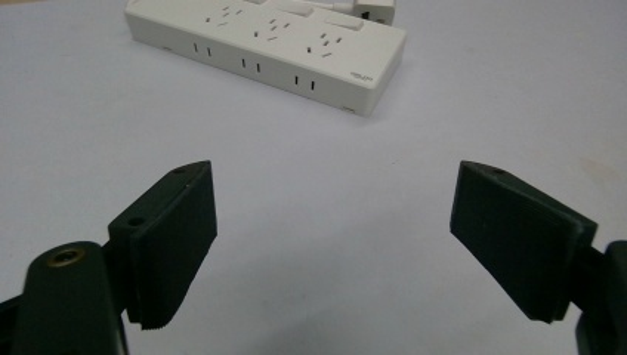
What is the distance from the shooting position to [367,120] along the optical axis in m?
0.219

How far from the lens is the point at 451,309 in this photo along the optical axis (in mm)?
144

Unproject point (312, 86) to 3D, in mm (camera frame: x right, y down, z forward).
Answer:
(-1, -64, 224)

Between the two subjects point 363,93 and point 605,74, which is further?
point 605,74

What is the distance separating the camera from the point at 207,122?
0.212m

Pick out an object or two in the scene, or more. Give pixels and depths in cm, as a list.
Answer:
- power strip (268, 49): 22.6 cm

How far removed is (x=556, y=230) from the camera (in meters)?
0.072

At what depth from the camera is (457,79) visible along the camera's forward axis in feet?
0.832

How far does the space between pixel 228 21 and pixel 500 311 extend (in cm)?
25.8

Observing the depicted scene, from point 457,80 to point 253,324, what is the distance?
228 millimetres

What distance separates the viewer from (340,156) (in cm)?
19.9

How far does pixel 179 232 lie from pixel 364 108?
0.164m

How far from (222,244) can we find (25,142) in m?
0.145

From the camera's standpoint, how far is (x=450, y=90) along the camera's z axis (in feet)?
0.800

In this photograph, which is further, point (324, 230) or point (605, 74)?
point (605, 74)

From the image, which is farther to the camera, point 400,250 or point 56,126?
point 56,126

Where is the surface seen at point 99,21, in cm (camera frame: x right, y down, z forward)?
(-19.3, -14.1, 28.8)

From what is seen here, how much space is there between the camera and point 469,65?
0.266m
